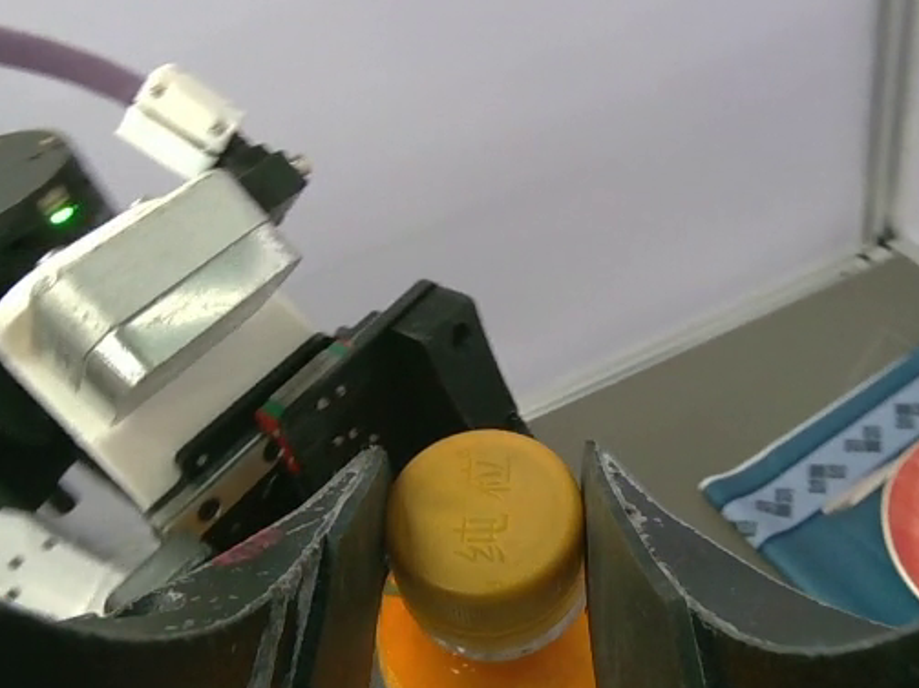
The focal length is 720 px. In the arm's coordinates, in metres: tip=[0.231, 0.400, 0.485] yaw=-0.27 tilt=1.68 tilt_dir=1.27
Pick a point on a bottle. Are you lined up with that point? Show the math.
Bottle: at (486, 663)
Spot straight below the gripper: (486, 464)
Error right in the picture ≈ -0.008 m
Error up in the picture ≈ -0.029 m
Picture right, in the arm's axes = (cos(yaw), sin(yaw)) = (cos(-0.27), sin(-0.27)) = (0.964, -0.267)
Picture up, in the arm's axes = (-sin(yaw), cos(yaw)) = (0.267, 0.964)
Move = error right × picture right + error up × picture up = -0.008 × (0.964, -0.267) + (-0.029) × (0.267, 0.964) = (-0.015, -0.026) m
Goal = tip + move = (0.231, 0.400) + (-0.015, -0.026) = (0.216, 0.374) m
Length of the move = √((-0.015)² + (-0.026)²) = 0.030 m
Lined up (within 0.02 m)? 0.030 ≥ 0.02, so no
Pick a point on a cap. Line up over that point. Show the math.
Cap: at (486, 517)
Spot straight below the gripper: (486, 464)
Error right in the picture ≈ 0.001 m
Error up in the picture ≈ -0.015 m
Picture right, in the arm's axes = (cos(yaw), sin(yaw)) = (cos(-0.27), sin(-0.27)) = (0.964, -0.267)
Picture up, in the arm's axes = (-sin(yaw), cos(yaw)) = (0.267, 0.964)
Move = error right × picture right + error up × picture up = 0.001 × (0.964, -0.267) + (-0.015) × (0.267, 0.964) = (-0.003, -0.015) m
Goal = tip + move = (0.231, 0.400) + (-0.003, -0.015) = (0.228, 0.385) m
Length of the move = √((-0.003)² + (-0.015)²) = 0.015 m
Lined up to begin with (within 0.02 m)? 0.015 < 0.02, so yes
